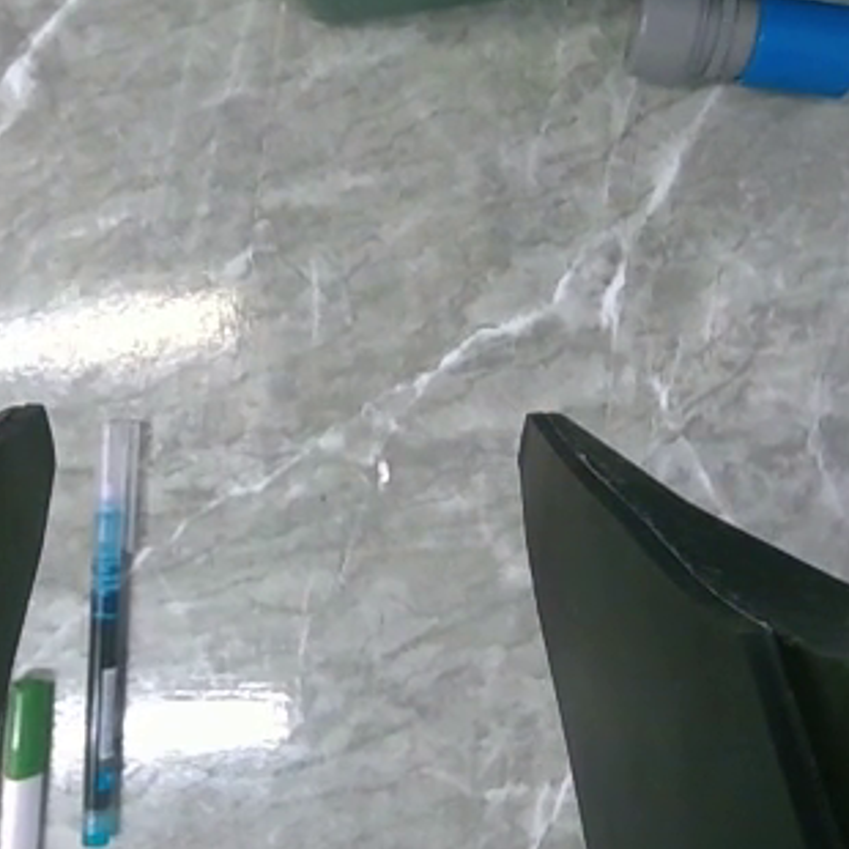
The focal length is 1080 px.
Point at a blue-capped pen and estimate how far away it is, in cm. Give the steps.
Position in the image: (121, 442)
Edges: (97, 845), (121, 421)
Size in the image = √((121 − 97)² + (845 − 421)²) = 425 px
Real size ≈ 14.0 cm
Depth = focal length × real size ÷ size in the image = 1080 × 14.0 ÷ 425 = 35.6 cm
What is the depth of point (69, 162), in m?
0.37
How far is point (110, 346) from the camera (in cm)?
36.9
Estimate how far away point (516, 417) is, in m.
0.34
